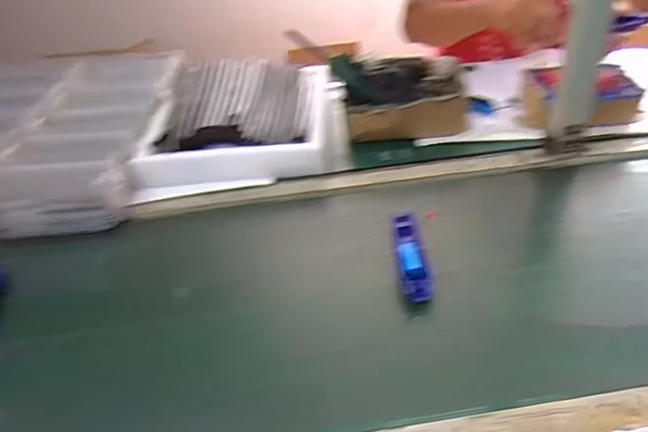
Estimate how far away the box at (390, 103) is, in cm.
87.6
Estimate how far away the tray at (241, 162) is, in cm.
88.4
